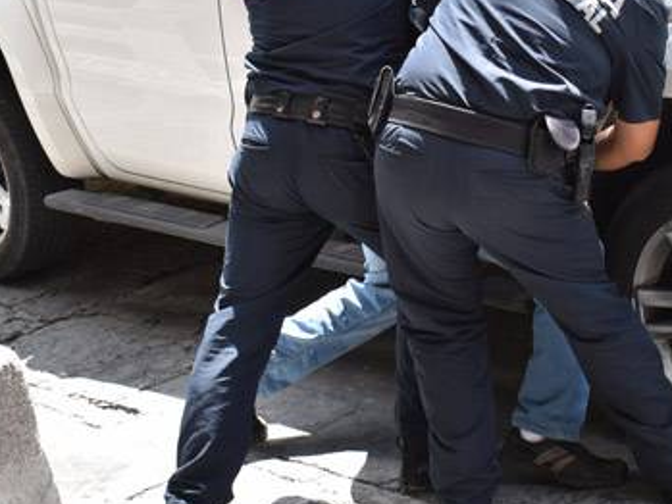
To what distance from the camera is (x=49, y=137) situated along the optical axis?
20.2 feet

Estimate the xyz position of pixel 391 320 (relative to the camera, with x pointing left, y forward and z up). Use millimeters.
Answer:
(-150, 4977, -183)

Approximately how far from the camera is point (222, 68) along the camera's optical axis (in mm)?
5361

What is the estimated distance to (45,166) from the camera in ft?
21.2

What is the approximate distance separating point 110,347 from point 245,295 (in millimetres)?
1693

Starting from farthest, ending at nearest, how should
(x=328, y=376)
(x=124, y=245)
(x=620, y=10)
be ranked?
(x=124, y=245)
(x=328, y=376)
(x=620, y=10)

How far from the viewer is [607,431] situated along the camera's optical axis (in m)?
4.87

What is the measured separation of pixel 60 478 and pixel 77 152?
144 centimetres

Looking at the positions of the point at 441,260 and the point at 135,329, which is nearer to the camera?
the point at 441,260

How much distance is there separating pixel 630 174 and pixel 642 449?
0.71m

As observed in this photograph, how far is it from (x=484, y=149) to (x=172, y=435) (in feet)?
5.47

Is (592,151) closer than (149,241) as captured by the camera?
Yes

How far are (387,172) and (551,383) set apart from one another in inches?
33.2

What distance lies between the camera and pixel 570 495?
4.51 meters

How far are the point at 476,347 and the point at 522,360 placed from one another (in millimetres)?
1305

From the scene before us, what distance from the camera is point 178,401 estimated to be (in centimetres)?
549

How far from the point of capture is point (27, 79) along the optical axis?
6.11 meters

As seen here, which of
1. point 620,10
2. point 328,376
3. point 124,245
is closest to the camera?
point 620,10

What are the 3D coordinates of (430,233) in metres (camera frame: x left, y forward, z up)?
(-0.21, 4.06, 0.04)

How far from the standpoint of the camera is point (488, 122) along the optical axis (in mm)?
3929

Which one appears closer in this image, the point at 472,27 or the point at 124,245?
the point at 472,27

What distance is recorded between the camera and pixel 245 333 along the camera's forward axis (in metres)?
4.46

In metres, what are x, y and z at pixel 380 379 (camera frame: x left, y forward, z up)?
(-0.13, 5.50, -0.38)
